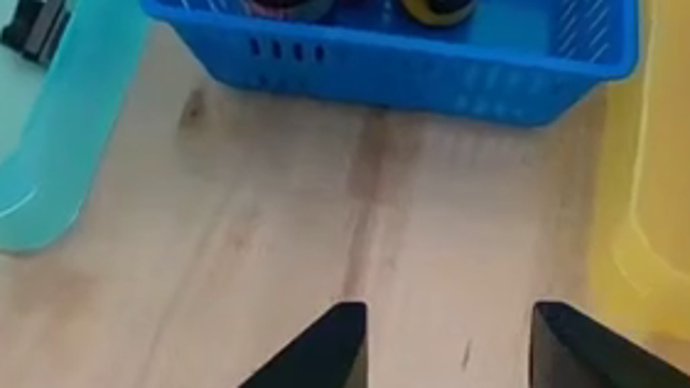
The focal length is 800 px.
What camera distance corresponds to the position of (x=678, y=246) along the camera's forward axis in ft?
0.895

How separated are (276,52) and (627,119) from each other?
0.116m

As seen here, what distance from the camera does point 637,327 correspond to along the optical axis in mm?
259

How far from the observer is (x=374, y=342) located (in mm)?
259

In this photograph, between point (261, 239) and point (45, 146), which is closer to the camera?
point (45, 146)

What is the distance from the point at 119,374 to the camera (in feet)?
0.832

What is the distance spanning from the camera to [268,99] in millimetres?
295

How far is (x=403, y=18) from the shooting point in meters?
0.307

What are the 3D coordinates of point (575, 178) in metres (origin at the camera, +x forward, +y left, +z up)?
(0.284, -0.083, 0.006)

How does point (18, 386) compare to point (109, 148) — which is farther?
point (109, 148)

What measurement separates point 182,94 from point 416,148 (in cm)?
8.8

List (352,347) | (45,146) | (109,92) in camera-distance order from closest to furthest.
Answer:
1. (352,347)
2. (45,146)
3. (109,92)

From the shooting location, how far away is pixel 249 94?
0.969ft

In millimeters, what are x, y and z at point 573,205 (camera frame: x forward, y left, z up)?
(279, -81, -4)

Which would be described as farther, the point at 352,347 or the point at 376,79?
the point at 376,79

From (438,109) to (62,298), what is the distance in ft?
0.470

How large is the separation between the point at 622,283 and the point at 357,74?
108mm

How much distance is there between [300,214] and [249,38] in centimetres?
6.3

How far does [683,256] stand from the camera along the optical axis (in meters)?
0.272

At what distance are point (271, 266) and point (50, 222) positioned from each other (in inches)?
2.82

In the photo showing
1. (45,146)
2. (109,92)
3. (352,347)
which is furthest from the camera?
(109,92)

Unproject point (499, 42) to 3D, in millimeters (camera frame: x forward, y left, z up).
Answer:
(305, -60, 58)

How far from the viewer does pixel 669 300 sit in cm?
22.3
